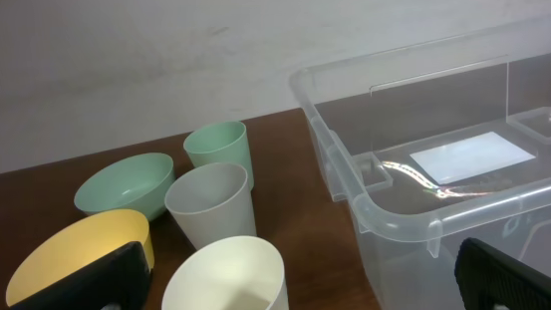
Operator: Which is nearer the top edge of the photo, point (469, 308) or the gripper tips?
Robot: the gripper tips
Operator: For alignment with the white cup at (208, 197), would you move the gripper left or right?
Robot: left
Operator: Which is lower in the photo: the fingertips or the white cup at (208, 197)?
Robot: the fingertips
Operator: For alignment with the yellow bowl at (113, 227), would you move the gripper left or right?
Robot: left
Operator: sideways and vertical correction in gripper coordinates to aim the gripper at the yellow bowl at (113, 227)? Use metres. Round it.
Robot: left by 0.20, then down by 0.16
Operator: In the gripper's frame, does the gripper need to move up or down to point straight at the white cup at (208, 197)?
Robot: down
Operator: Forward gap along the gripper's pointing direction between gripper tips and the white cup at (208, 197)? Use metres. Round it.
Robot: 0.20
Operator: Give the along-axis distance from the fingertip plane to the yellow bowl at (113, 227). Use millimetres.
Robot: 195
